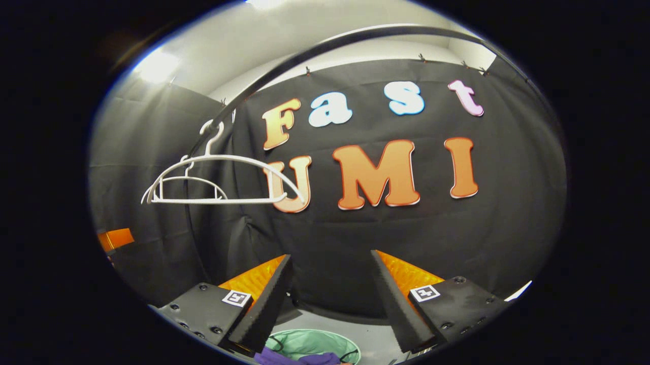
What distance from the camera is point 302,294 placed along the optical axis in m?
0.852

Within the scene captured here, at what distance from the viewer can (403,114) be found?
65.2cm

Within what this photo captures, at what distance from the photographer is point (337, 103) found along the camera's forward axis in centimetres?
78.7

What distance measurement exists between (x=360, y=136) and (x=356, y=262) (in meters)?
0.707

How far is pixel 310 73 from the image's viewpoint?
875 mm

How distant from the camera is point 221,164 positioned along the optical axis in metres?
0.897

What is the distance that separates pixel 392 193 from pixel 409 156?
0.660 ft

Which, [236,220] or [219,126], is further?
[236,220]

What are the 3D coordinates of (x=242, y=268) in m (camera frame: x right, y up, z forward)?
(-0.537, -0.597, 0.822)

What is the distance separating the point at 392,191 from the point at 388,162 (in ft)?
0.473

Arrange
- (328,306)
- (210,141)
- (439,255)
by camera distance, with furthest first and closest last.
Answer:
(328,306)
(439,255)
(210,141)

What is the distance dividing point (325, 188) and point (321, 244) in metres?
0.328

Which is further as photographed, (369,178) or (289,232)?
(289,232)

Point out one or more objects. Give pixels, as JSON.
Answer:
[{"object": "rail", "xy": [315, 50]}]

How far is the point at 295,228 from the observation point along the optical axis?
86.1cm

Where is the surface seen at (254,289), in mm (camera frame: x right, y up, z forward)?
(-49, -79, 82)

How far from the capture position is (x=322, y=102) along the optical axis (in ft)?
2.706

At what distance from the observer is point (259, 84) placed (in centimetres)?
17.9
